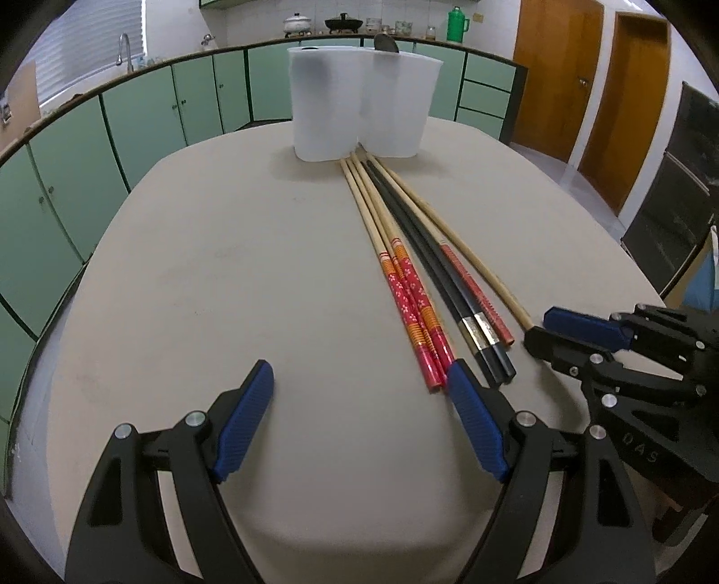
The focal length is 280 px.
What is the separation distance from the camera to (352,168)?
244 millimetres

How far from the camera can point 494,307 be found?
0.481ft

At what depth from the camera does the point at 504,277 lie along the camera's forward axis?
16.2 cm

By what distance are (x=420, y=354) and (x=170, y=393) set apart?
0.124 meters

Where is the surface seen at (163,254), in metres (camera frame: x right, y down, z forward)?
(-0.147, -0.029, 0.166)

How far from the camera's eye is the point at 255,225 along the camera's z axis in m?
0.186

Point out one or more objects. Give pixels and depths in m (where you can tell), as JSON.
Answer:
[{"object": "beige table", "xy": [215, 277], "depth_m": 0.153}, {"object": "dark utensil", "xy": [385, 42]}]

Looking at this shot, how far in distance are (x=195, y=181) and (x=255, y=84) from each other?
7.252 ft

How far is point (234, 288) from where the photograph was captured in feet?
0.487

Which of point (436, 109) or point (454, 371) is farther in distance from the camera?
point (436, 109)

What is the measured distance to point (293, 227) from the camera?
18.5 cm

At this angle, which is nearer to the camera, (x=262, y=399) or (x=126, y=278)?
(x=262, y=399)

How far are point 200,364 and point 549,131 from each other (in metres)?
3.017

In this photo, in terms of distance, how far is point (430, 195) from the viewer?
22.1cm

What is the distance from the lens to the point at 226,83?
1374 mm

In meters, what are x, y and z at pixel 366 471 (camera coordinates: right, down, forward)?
(0.003, 0.069, 0.092)

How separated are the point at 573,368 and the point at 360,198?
0.184m

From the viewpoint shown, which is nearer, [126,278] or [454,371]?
[454,371]
